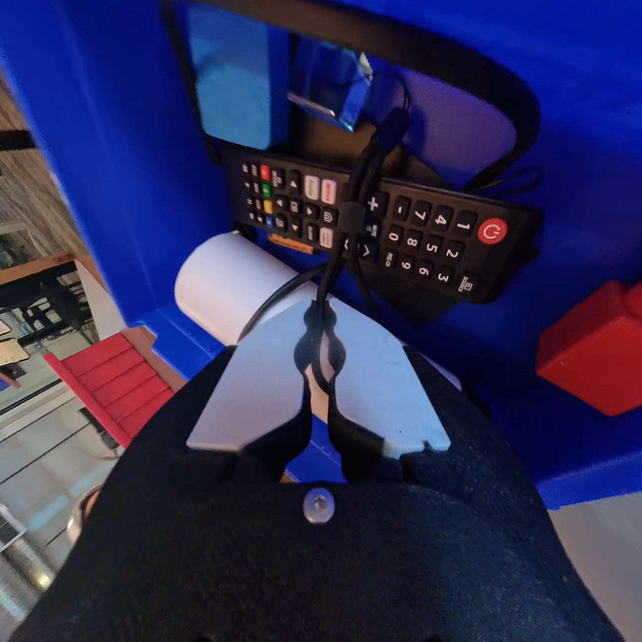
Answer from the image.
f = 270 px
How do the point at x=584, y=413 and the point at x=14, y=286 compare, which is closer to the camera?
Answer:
point at x=584, y=413
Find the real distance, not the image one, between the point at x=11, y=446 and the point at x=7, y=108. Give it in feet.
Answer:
17.5
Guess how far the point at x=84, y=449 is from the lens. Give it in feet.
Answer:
16.3
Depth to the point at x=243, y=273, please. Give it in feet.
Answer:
0.5
